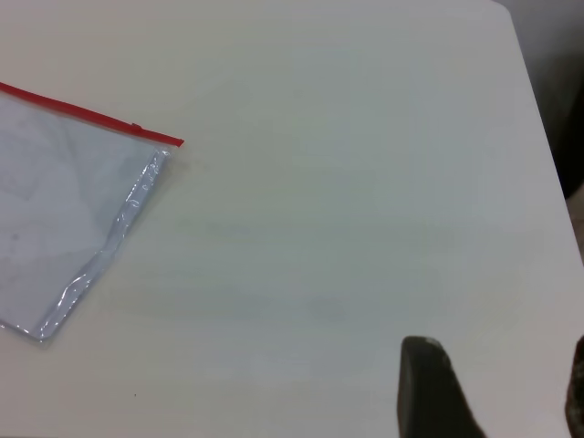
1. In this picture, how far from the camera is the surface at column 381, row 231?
55.5 centimetres, roughly.
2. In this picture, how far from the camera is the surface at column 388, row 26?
71.6 centimetres, roughly.
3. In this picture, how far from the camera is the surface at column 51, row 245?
53.6 centimetres, roughly.
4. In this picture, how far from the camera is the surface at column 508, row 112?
64.1 centimetres, roughly.
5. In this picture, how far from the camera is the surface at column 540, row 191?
58.3 centimetres, roughly.
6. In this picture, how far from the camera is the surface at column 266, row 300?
51.3 centimetres, roughly.
